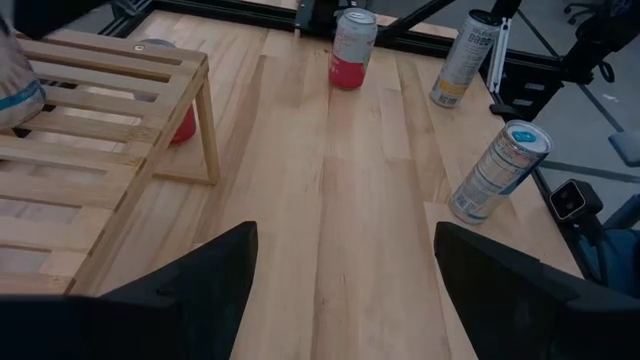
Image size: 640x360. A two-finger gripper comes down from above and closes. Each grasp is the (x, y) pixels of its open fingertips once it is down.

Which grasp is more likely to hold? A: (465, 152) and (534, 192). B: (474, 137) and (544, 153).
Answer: B

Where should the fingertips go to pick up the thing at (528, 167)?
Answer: [[483, 137], [544, 174]]

